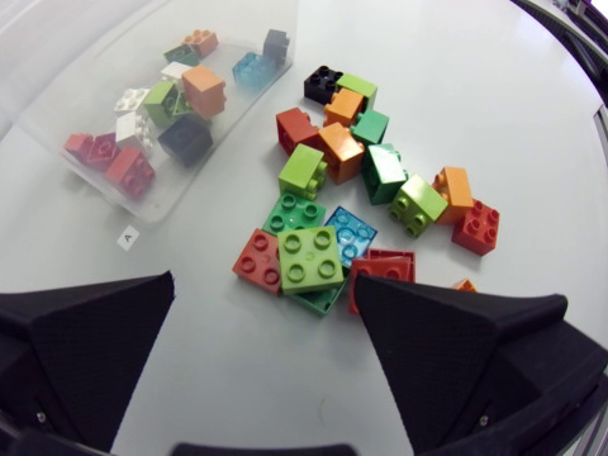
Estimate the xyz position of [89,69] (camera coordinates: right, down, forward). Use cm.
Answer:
(-8.5, -6.4, 7.9)

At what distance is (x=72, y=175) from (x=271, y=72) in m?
0.226

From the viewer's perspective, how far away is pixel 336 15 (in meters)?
0.318

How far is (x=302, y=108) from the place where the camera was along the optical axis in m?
0.244

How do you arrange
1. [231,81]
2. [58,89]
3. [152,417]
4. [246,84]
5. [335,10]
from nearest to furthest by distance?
1. [58,89]
2. [152,417]
3. [231,81]
4. [246,84]
5. [335,10]

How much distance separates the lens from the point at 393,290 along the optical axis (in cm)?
8.2

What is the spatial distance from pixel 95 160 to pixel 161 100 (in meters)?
0.050

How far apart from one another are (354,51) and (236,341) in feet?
1.027

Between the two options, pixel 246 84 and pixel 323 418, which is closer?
pixel 323 418

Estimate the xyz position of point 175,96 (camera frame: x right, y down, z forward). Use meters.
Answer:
(-0.073, -0.076, 0.143)

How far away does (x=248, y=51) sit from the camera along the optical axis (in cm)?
18.5

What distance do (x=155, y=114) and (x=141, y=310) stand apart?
4.47 inches

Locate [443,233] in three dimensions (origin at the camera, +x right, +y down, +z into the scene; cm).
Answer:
(10.7, 0.6, 20.0)

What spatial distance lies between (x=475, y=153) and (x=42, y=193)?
1.444ft

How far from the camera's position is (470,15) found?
0.358 m

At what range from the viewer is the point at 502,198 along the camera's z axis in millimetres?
213

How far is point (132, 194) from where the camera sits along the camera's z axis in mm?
153

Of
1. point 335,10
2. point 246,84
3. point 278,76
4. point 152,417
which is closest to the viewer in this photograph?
point 152,417

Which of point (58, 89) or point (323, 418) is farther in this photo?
point (323, 418)

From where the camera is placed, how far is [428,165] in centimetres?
22.3

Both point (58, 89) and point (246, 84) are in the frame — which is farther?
point (246, 84)

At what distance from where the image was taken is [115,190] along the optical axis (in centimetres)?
13.8

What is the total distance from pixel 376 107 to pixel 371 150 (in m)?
0.085
